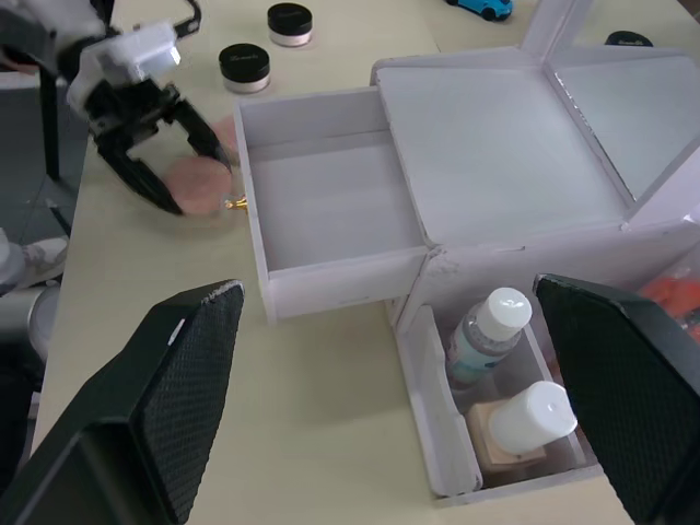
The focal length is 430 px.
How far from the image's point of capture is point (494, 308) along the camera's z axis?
218 millimetres

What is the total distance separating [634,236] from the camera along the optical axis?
0.801ft

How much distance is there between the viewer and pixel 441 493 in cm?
25.9

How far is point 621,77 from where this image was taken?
1.019 ft

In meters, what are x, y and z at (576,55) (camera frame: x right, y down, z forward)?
(0.168, -0.149, 0.310)

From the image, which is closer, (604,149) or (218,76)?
(604,149)

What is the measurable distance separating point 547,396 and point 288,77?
1.396ft

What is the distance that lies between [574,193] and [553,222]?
3.1 centimetres

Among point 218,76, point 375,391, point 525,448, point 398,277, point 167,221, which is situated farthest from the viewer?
point 218,76

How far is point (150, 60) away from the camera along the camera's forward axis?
0.866ft

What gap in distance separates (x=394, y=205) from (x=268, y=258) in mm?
93

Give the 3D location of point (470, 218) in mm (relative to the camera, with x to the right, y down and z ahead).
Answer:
(67, -22, 235)

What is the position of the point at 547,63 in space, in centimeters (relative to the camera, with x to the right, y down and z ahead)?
(14.7, -14.3, 31.1)

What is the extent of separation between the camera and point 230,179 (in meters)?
0.355

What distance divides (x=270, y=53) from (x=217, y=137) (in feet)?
0.639

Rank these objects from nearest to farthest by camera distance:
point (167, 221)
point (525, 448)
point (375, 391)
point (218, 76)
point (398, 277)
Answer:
point (525, 448) < point (398, 277) < point (375, 391) < point (167, 221) < point (218, 76)

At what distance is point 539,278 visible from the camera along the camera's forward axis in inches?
4.12

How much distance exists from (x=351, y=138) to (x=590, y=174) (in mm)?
163

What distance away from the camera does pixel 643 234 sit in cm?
24.4

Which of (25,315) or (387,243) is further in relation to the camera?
(25,315)

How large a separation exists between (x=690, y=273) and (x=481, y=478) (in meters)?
0.184

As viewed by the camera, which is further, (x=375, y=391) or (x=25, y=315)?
(x=25, y=315)

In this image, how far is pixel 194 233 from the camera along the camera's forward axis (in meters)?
0.352
